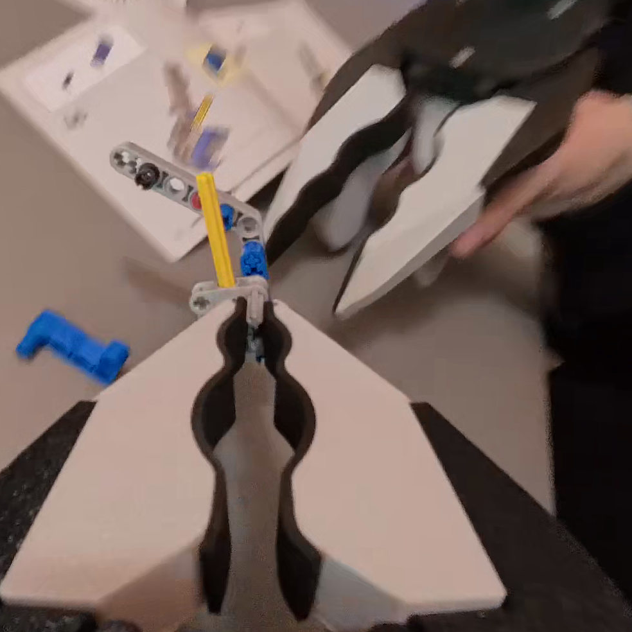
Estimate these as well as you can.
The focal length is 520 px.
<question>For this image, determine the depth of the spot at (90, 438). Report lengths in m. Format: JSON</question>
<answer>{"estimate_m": 0.083}</answer>
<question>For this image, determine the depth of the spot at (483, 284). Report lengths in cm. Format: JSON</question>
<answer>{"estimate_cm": 34.4}</answer>
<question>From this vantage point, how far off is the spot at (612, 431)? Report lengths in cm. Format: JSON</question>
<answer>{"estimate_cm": 29.5}</answer>
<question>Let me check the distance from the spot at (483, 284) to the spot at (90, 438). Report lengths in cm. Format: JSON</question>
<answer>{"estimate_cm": 30.0}</answer>
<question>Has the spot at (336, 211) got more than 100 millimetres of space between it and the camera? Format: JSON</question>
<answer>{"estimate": true}</answer>
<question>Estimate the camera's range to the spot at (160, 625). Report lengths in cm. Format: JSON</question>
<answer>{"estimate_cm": 6.4}</answer>
